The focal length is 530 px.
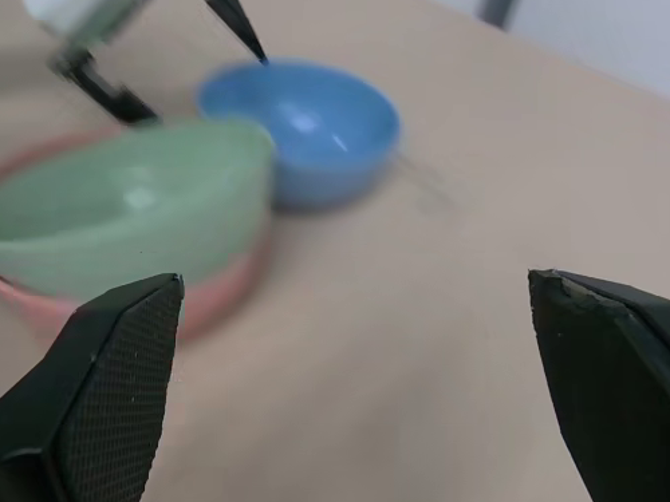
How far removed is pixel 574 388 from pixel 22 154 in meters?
0.26

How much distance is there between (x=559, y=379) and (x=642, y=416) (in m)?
0.02

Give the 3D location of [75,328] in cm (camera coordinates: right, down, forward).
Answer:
(-3.6, 1.1, 7.2)

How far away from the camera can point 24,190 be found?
246 millimetres

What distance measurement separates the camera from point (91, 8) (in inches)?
8.72

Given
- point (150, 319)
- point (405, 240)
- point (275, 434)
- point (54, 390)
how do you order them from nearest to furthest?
point (54, 390), point (150, 319), point (275, 434), point (405, 240)

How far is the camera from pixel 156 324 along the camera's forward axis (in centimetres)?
8.7

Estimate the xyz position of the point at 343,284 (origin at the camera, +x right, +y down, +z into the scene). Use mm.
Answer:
(4, 18, 293)

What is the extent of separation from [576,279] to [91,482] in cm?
7.9

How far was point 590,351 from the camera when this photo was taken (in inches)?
3.14

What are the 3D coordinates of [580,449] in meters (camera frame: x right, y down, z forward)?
(0.037, 0.030, 0.083)

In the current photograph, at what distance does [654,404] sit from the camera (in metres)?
0.07

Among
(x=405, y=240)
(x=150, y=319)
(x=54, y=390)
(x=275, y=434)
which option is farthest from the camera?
(x=405, y=240)

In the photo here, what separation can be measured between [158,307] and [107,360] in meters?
0.02

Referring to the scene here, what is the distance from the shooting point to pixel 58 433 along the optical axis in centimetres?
5.6

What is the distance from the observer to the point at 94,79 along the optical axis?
291mm

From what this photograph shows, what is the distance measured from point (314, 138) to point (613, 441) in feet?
1.05

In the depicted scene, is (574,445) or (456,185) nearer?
(574,445)

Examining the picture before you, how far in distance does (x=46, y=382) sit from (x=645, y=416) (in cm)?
7.4

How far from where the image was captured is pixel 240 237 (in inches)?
8.86

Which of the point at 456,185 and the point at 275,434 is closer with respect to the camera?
the point at 275,434

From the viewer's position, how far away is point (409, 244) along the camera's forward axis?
0.33m

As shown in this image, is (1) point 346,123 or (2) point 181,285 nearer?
(2) point 181,285
